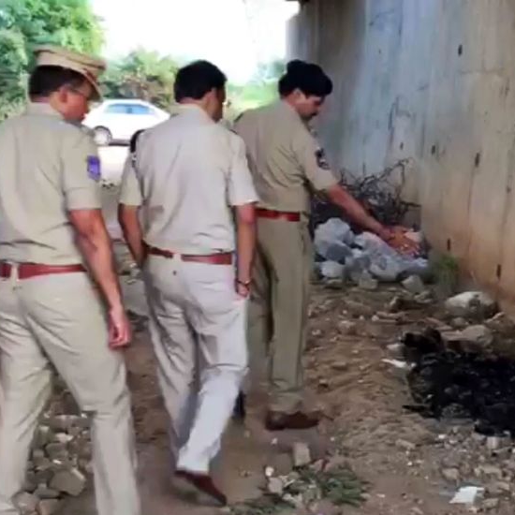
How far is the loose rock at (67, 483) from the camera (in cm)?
482.8
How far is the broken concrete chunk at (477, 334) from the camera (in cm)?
709.8
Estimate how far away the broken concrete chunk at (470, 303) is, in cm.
788.3
